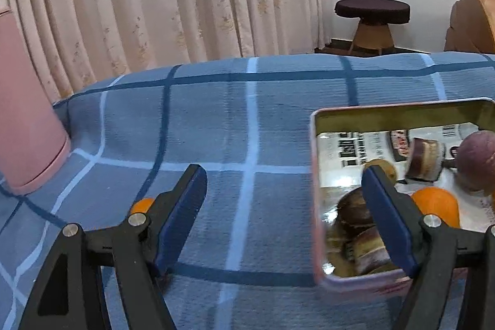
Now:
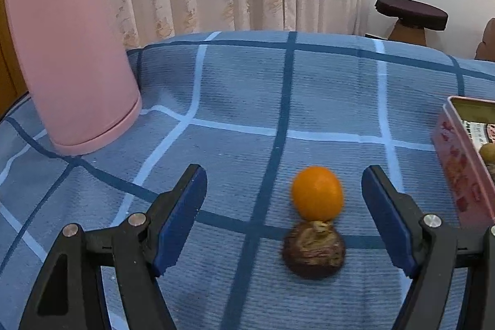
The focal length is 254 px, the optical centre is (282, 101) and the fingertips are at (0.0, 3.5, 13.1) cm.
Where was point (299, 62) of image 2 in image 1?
[175, 96]
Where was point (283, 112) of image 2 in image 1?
[160, 146]
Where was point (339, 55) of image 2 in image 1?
[209, 82]
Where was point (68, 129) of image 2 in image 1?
[16, 173]
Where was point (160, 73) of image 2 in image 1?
[81, 119]
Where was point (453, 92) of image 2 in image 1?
[339, 101]
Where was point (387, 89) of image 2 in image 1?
[259, 110]
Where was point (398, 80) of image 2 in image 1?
[271, 98]
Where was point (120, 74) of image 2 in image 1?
[45, 125]
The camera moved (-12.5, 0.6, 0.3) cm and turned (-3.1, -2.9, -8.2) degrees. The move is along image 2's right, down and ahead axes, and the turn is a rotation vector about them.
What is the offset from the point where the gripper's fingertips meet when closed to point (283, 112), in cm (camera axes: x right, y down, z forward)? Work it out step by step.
In image 1: (160, 146)
Lens distortion: too large to triangulate
Depth by eye: about 25.8 cm
Right of the camera = (x - centre x) * depth / focal length = (283 - 282) * 25.8 / 254 = 0.1 cm
Down from the camera = (y - centre y) * depth / focal length = (112 - 101) * 25.8 / 254 = 1.1 cm
From the fingertips = (right, down, depth) - fingertips = (0.1, 1.1, 25.8) - (0.0, 3.5, 13.1) = (0.1, -2.4, 12.7) cm
Between the fingers? no
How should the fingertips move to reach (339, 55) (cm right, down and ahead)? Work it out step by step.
In image 1: (209, 82)
Lens distortion: small
Without the rotation = (209, 82) rotated by (3.1, 2.9, 8.2) degrees = (227, 59)
Parallax in x = 227 - 339 = -112 px
Pixels from centre = 227 - 282 = -55 px
Depth = (focal length * move right - pixels from centre * move ahead) / parallax = (254 * (-12.5) - (-55) * 0.3) / (-112) = (-3175 - (-16.5)) / (-112) = -3158.5 / (-112) = 28.2 cm
Right of the camera: about 6.5 cm
Down from the camera: about -5.3 cm
From the fingertips = (right, down, depth) - fingertips = (6.5, -5.3, 28.2) - (0.0, 3.5, 13.1) = (6.5, -8.8, 15.1) cm
Between the fingers? no
